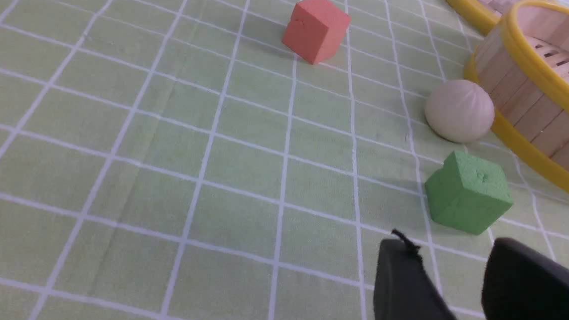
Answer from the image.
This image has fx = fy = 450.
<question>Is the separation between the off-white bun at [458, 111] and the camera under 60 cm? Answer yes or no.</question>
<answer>yes</answer>
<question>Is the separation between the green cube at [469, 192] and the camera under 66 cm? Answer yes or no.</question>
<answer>yes</answer>
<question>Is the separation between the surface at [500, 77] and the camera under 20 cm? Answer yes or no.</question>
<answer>no</answer>
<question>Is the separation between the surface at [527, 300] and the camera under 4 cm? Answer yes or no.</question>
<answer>no</answer>
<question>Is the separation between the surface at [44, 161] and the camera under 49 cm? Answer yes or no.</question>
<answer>yes</answer>
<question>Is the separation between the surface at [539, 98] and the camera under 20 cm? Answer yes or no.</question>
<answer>no</answer>
